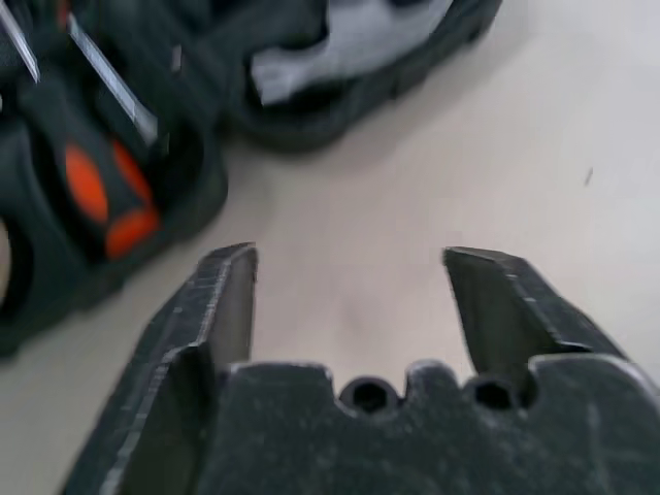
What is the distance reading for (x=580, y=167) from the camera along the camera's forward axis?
16.7 cm

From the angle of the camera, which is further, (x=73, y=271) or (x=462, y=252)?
(x=73, y=271)

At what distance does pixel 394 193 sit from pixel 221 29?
3.72 inches

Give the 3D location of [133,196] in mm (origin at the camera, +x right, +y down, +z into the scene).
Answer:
(-71, -18, 151)

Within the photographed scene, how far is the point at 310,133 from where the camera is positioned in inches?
6.56

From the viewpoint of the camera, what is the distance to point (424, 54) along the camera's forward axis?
167mm

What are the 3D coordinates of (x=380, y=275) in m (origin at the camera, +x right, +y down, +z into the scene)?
(0.021, 0.012, 0.157)

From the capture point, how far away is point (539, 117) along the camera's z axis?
175 mm

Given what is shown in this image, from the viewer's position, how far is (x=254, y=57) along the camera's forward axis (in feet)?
0.534

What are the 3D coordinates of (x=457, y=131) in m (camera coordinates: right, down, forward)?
(0.057, -0.049, 0.176)

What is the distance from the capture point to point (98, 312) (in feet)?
0.533

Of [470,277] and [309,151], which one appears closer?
[470,277]

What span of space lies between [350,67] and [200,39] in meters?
0.059

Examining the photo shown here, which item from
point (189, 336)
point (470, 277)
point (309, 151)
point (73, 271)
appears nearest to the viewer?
point (189, 336)

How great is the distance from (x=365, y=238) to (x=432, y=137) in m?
0.054

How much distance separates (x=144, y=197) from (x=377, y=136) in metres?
0.098

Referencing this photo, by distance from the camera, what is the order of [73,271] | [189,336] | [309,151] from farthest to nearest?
[309,151], [73,271], [189,336]

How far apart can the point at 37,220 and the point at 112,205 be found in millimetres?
27

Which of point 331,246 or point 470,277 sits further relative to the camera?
point 331,246

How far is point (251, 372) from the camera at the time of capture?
59 millimetres

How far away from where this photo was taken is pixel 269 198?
0.171m

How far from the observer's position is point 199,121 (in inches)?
6.06

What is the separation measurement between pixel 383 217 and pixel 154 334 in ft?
0.381
